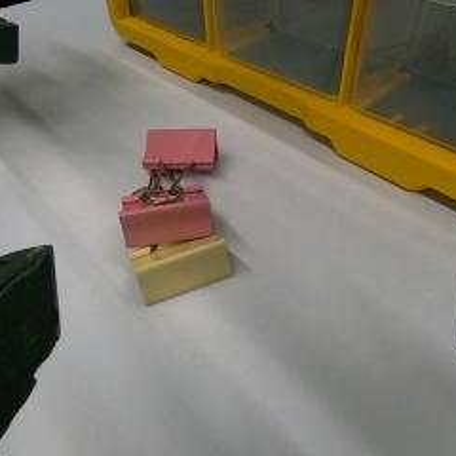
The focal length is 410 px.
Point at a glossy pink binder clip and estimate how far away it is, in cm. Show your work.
Location: (181, 149)
Edges: (145, 151), (217, 151)
Span in the image = 217 - 145 = 72 px
True span: about 4.2 cm
Distance = focal length * true span / span in the image = 410 * 4.2 / 72 = 23.9 cm
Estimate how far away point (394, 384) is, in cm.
15.1
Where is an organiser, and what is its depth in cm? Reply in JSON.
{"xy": [455, 92], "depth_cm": 19.3}
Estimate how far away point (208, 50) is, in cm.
31.0
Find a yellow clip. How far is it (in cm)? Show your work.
Location: (175, 268)
Edges: (139, 279), (227, 249)
Span in the image = sqrt((227 - 139)^2 + (279 - 249)^2) = 93 px
True span: about 4.0 cm
Distance = focal length * true span / span in the image = 410 * 4.0 / 93 = 17.6 cm
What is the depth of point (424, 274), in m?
0.18
